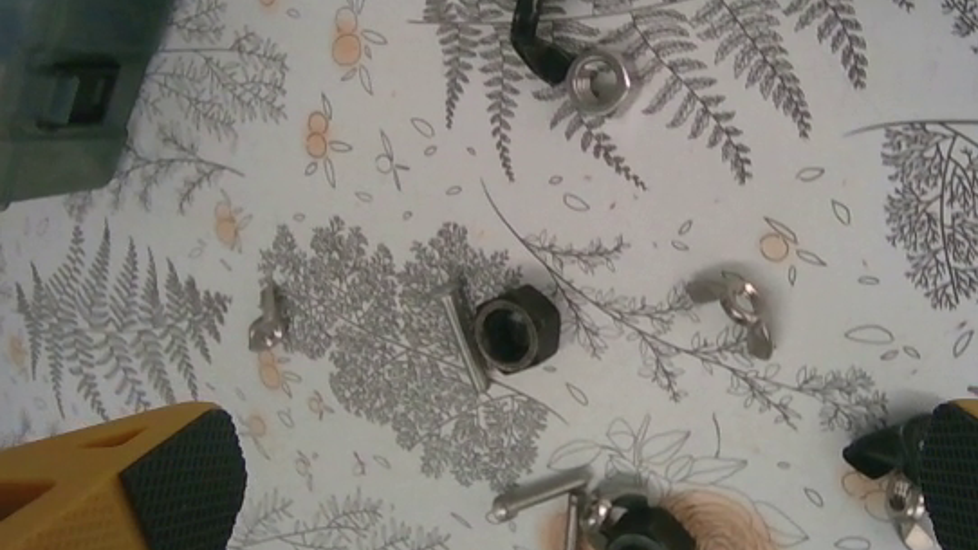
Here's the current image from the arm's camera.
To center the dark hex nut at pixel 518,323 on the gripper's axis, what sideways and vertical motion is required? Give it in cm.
left 2.0 cm and down 7.0 cm
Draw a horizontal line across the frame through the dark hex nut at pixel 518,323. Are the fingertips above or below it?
below
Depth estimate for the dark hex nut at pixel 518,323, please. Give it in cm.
22.6 cm
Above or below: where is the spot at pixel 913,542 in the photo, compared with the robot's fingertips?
below
